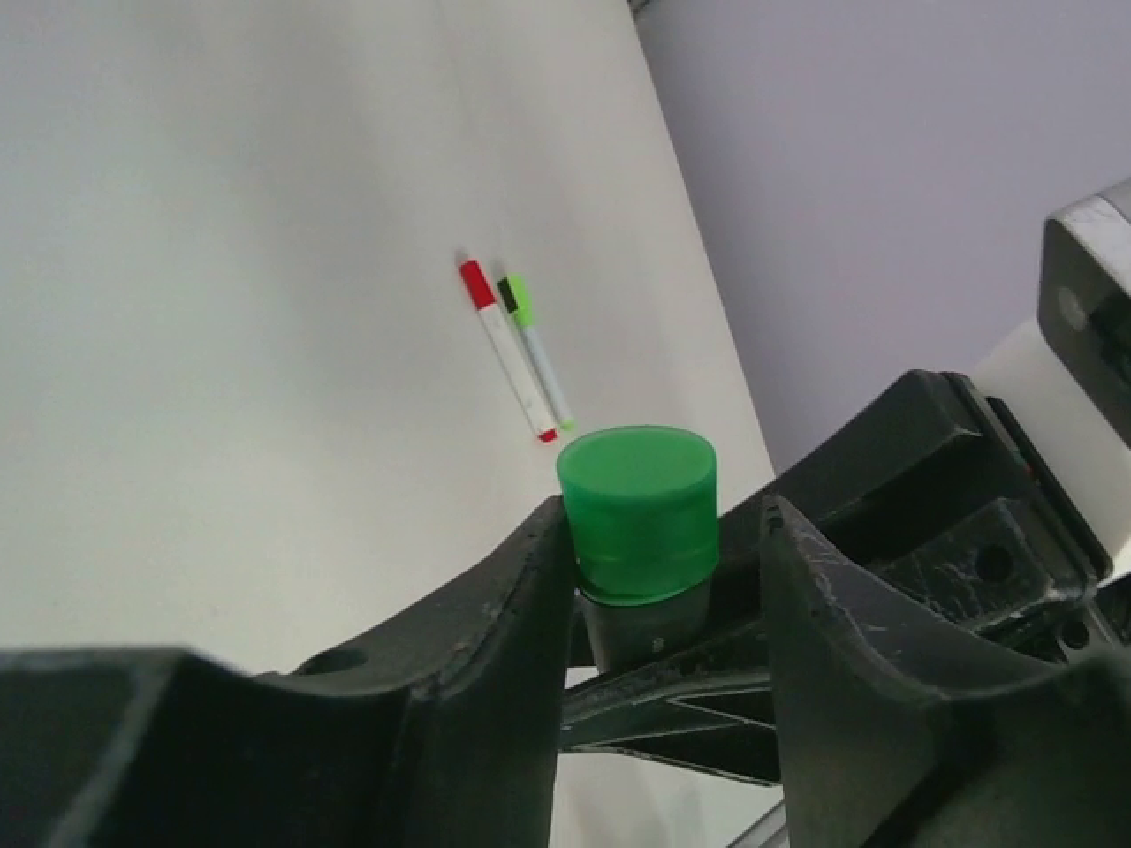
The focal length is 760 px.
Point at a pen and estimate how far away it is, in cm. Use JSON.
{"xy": [539, 419], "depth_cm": 47.9}
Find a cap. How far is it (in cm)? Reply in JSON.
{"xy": [633, 469], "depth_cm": 13.6}
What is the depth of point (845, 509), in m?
0.175
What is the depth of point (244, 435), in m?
0.357
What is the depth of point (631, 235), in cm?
60.9
